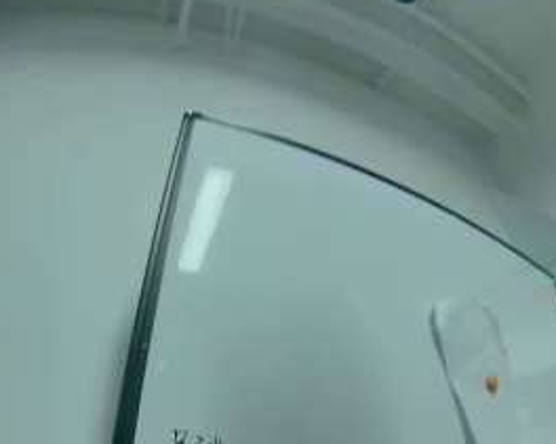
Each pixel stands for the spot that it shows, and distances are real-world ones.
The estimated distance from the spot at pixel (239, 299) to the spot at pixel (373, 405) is 21.0 cm.
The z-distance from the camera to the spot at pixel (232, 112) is 137.2 cm.
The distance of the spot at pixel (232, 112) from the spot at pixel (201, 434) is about 130.8 cm.
